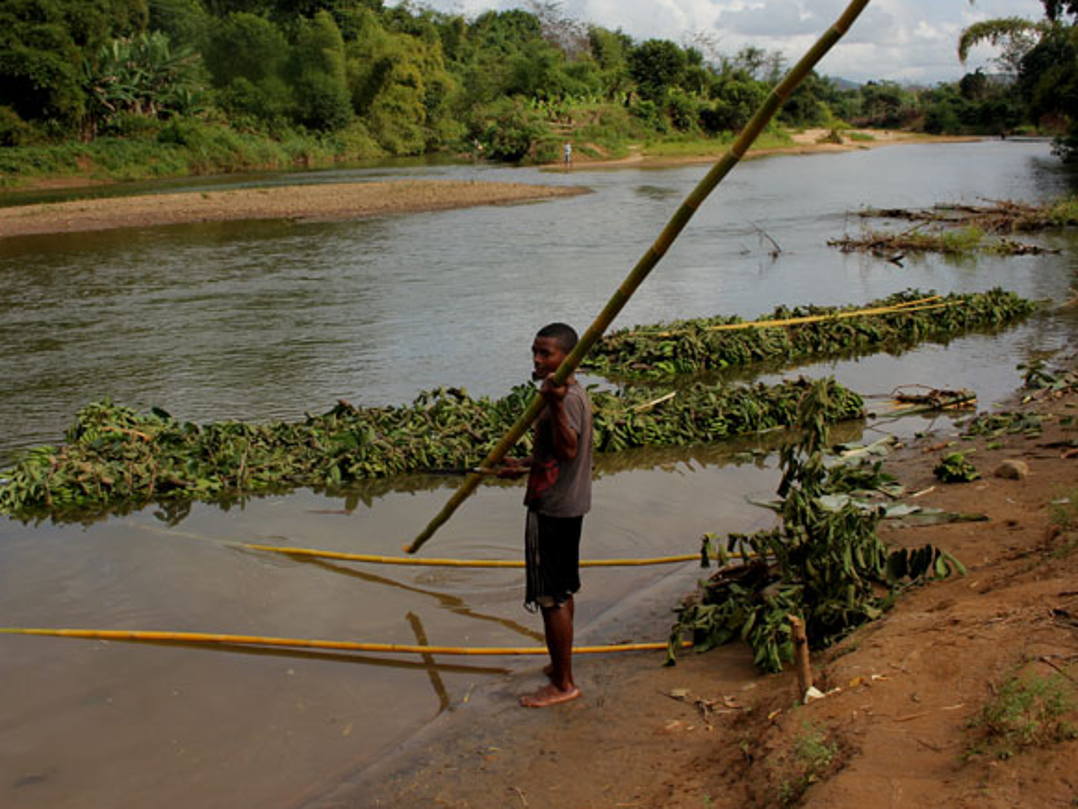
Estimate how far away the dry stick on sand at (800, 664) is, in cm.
357.0
